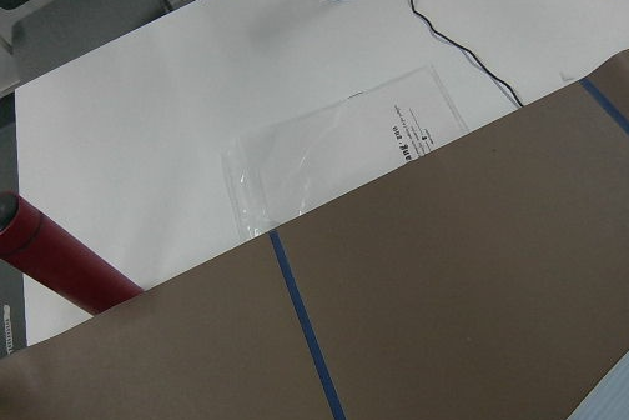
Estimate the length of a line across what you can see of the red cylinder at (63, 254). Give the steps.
Actual size ≈ 5.9 cm
Edges: (42, 283), (75, 239)
Apparent size = √((75 − 42)² + (283 − 239)²) = 55 px
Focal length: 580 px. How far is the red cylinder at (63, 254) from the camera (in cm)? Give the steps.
Depth = focal length × actual size ÷ apparent size = 580 × 5.9 ÷ 55 = 62.2 cm
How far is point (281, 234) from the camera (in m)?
0.66
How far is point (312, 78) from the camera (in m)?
0.93
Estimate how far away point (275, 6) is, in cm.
105.0
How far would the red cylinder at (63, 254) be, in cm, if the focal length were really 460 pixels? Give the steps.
Depth = focal length × actual size ÷ apparent size = 460 × 5.9 ÷ 55 = 49.3 cm
